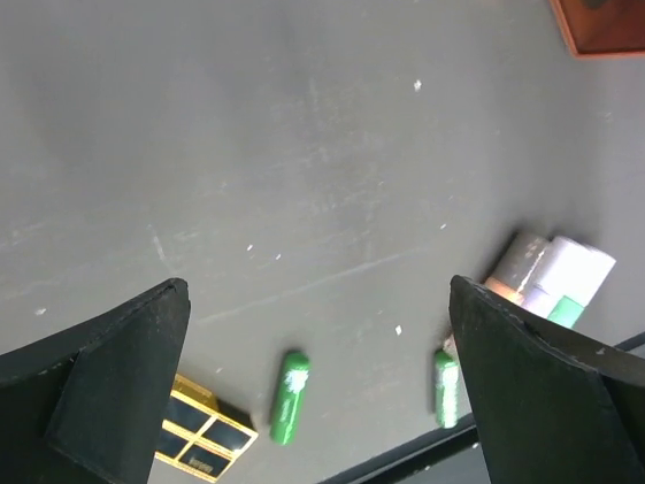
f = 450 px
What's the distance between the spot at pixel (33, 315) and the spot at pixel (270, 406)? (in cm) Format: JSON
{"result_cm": 17.5}
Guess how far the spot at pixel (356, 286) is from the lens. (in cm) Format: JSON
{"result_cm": 33.6}
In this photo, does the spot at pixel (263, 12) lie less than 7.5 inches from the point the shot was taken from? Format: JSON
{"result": false}
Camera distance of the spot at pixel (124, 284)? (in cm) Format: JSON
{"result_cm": 27.7}
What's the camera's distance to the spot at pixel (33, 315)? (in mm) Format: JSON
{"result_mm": 265}
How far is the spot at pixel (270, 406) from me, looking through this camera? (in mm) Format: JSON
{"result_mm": 344}
